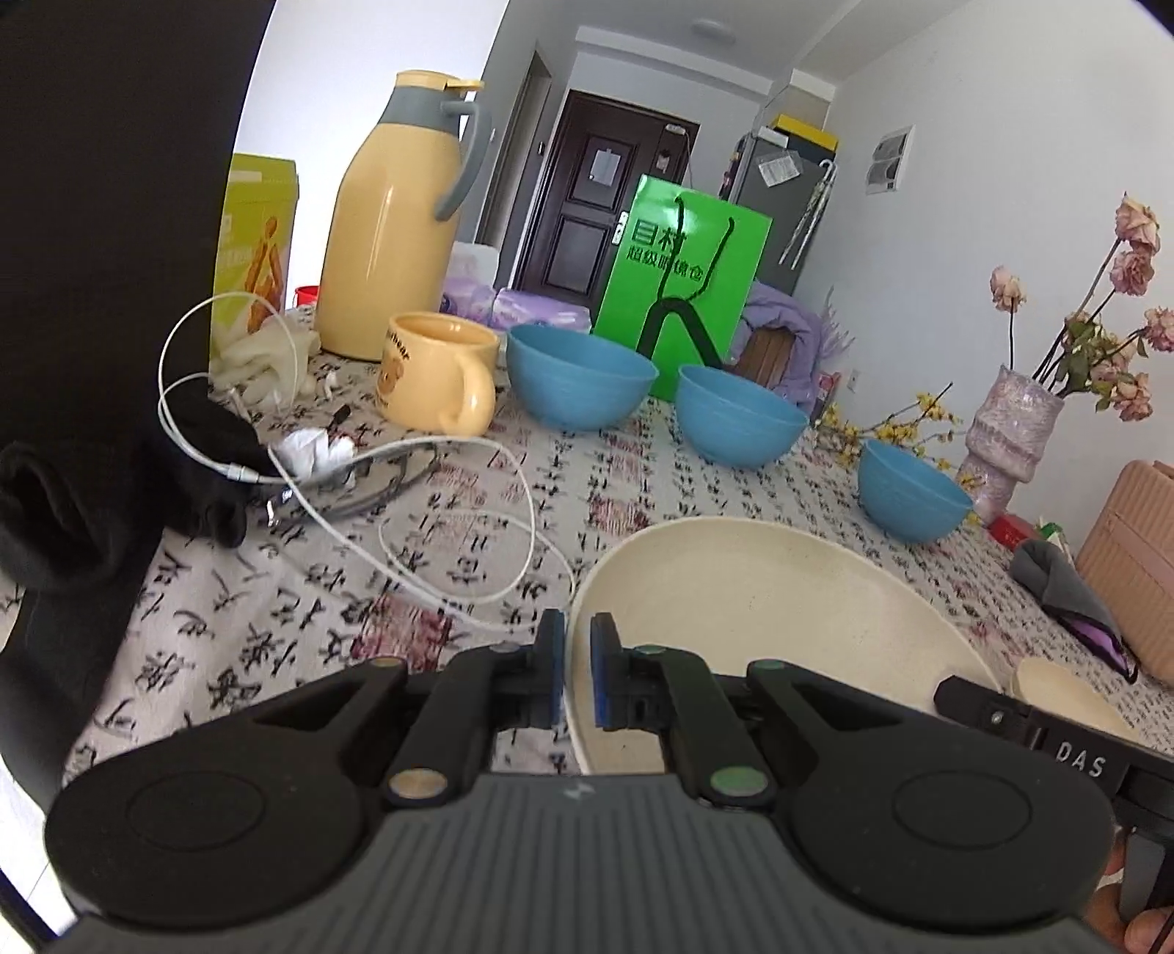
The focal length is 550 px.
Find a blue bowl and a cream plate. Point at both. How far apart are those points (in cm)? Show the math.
Blue bowl: pixel (735, 422), depth ≈ 48.4 cm
Cream plate: pixel (731, 591), depth ≈ 21.8 cm
Gap across the image ≈ 12.9 cm
Depth gap = 48.4 - 21.8 = 26.6 cm
Total distance = √(gap across the image² + depth gap²) = √(12.9² + 26.6²) = 29.6 cm
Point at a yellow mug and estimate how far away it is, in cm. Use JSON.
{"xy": [434, 382], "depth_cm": 38.4}
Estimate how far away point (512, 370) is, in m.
0.467
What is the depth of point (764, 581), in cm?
22.4
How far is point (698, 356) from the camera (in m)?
0.652
